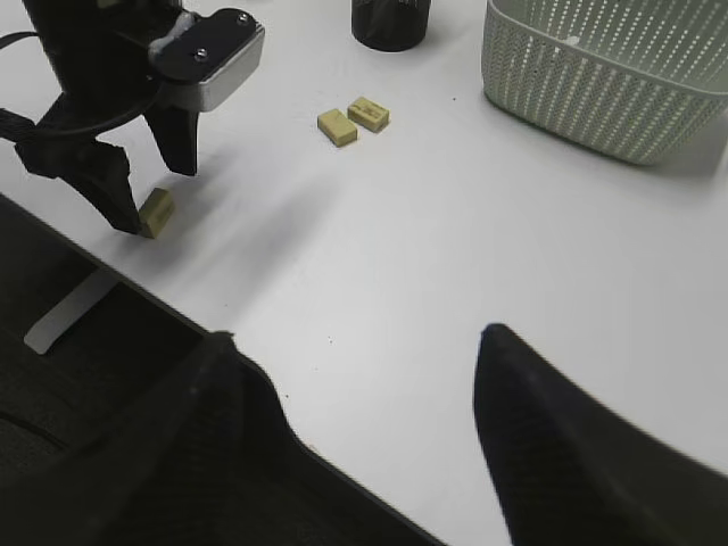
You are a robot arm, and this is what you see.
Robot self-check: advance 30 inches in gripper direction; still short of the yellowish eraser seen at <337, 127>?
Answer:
No
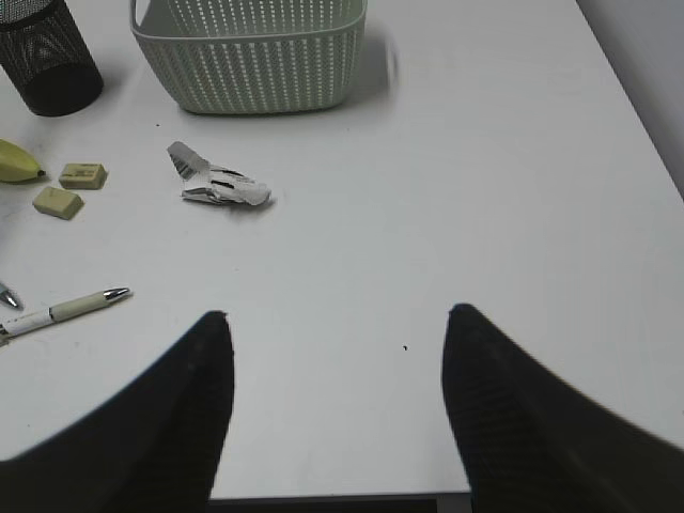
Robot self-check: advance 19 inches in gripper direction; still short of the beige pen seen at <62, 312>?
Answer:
No
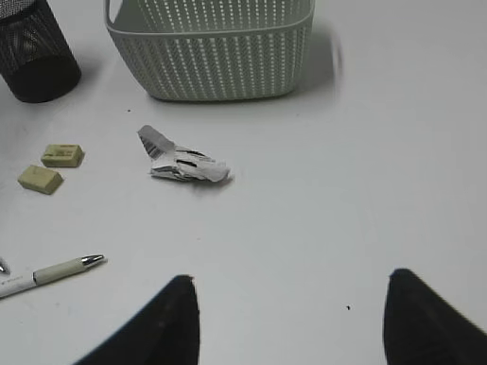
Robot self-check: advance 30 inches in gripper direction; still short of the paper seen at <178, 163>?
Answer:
No
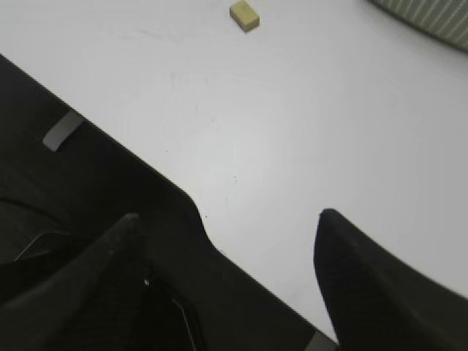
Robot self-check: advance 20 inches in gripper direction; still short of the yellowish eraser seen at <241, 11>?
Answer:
No
